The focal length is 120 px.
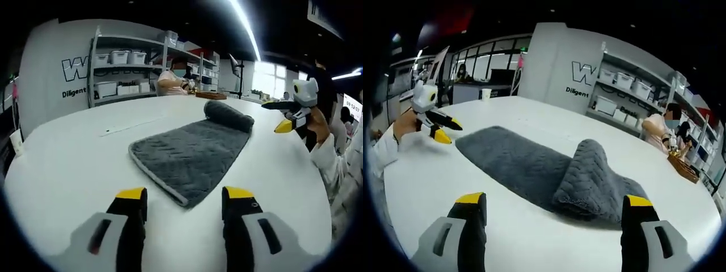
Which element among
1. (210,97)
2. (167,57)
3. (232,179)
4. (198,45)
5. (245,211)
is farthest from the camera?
(198,45)

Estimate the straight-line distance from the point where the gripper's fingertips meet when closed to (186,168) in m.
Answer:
0.06

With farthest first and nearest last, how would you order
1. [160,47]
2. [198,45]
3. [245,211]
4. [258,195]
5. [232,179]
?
[198,45] > [160,47] > [232,179] > [258,195] > [245,211]

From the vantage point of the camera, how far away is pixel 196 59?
3.37 metres

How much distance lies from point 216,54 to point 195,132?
5.82m

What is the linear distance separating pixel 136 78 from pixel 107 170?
9.634ft

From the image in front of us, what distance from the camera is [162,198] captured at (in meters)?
0.14

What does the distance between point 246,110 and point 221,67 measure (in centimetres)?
592.5

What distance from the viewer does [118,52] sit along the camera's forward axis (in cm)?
140.6

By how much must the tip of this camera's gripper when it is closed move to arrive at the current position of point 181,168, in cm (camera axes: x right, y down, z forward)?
(-0.2, 0.0, 5.8)

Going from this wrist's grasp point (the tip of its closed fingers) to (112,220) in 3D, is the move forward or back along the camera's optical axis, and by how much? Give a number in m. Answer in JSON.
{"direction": "back", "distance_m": 0.068}

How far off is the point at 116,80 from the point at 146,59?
96.2 cm

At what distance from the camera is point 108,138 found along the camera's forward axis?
0.894 feet

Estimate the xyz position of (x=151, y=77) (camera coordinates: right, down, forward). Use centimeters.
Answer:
(-84.8, -150.9, 274.9)

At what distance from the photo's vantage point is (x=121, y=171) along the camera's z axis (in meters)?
0.17

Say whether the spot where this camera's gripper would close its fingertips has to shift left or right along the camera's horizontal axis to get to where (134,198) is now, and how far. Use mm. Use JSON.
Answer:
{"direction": "left", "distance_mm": 37}

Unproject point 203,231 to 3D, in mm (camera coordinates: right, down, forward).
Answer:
(21, 101, 96)

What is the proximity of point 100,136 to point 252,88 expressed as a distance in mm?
6474

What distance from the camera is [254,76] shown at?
15.540 ft

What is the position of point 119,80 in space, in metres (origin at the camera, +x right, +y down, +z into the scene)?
(-1.429, -1.241, 2.186)

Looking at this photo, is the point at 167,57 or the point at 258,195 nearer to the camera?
the point at 258,195

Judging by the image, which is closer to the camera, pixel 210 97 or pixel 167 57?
pixel 210 97

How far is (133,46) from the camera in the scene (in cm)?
194.3

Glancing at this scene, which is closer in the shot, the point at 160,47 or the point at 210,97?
the point at 210,97

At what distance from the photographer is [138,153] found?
20.7cm

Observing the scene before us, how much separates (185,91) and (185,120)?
1.10 meters

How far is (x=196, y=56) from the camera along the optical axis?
3.04 m
